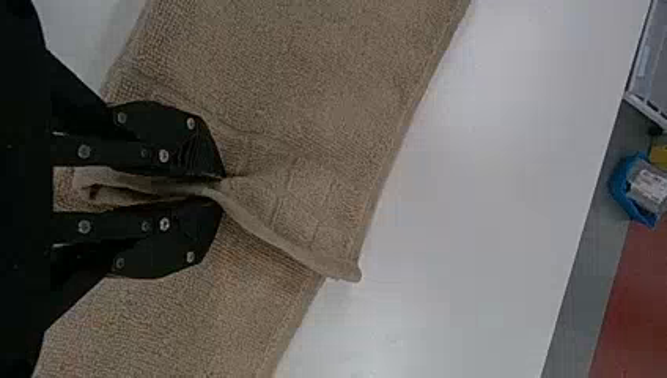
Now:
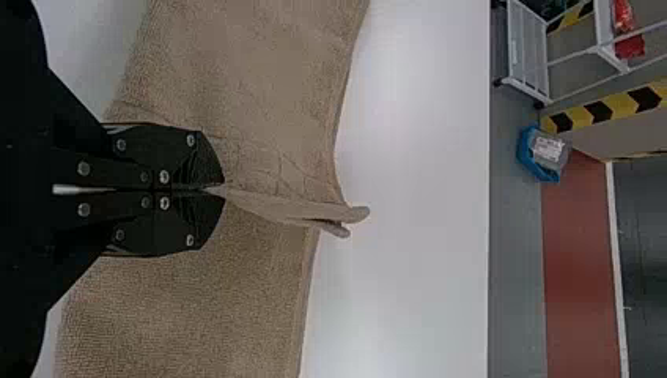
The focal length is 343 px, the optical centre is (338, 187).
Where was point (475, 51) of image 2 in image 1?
[603, 86]
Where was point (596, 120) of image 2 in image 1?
out of view
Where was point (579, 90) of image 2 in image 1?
out of view
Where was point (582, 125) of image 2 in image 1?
out of view
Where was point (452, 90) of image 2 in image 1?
[553, 139]
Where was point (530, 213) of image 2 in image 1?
[607, 254]
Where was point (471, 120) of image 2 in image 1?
[569, 184]
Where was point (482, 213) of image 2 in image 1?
[551, 313]
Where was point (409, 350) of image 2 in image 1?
out of view
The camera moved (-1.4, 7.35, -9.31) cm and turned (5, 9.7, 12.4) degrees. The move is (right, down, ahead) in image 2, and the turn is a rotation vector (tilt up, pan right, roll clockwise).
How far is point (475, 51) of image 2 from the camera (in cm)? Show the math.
Same point in image 1: (603, 86)
Lens distortion: small
Without the rotation = (603, 86) rotated by (-5, -9.7, -12.4) degrees = (495, 84)
Parallax in y = 84 − 51 = 33 px
Pixels from centre = 84 − 187 = -103 px
Depth = (focal length × move down − pixels from centre × move ahead) / parallax = (343 × 7.35 − (-103) × (-9.31)) / 33 = (2521.05 − 958.93) / 33 = 1562.12 / 33 = 47.3 cm
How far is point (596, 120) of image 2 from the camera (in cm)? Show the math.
Same point in image 1: out of view, so can't triangulate
Depth ≈ 185.5 cm
